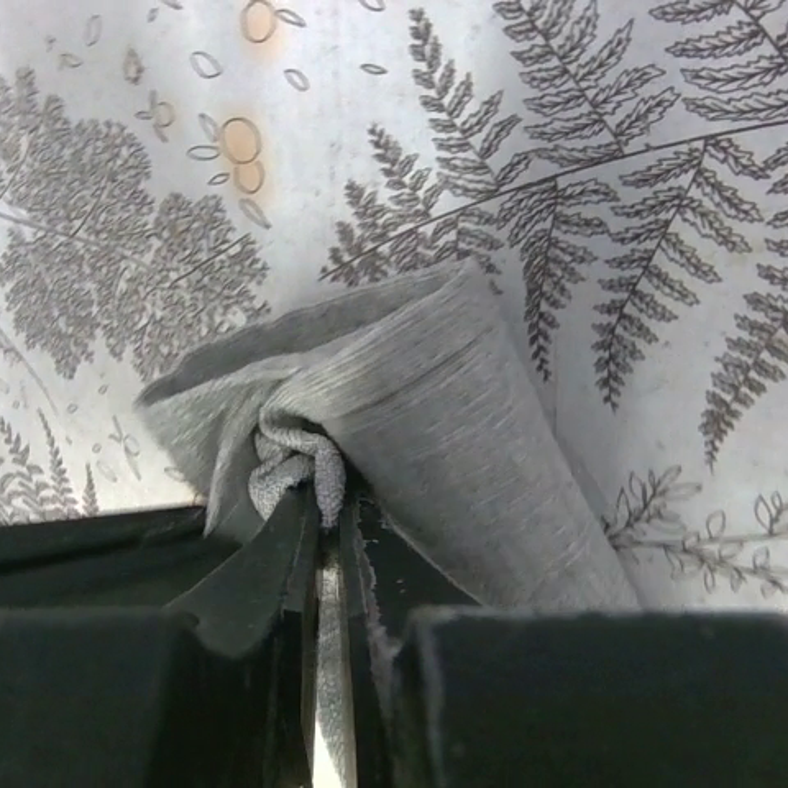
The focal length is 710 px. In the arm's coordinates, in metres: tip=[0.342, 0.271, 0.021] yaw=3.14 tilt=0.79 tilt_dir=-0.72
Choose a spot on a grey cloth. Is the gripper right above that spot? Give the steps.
Grey cloth: at (378, 378)
Spot straight below the gripper: (377, 459)
Error right in the picture ≈ 0.017 m
Error up in the picture ≈ 0.031 m
Picture right, in the arm's axes = (cos(yaw), sin(yaw)) = (cos(3.14), sin(3.14)) = (-1.000, 0.002)
Picture up, in the arm's axes = (-sin(yaw), cos(yaw)) = (-0.002, -1.000)
Move = error right * picture right + error up * picture up = 0.017 * (-1.000, 0.002) + 0.031 * (-0.002, -1.000) = (-0.017, -0.031) m
New position = tip + move = (0.342, 0.271) + (-0.017, -0.031) = (0.325, 0.240) m
Distance to move = sqrt((-0.017)^2 + (-0.031)^2) = 0.035 m
Lined up (within 0.02 m)? 0.035 >= 0.02, so no
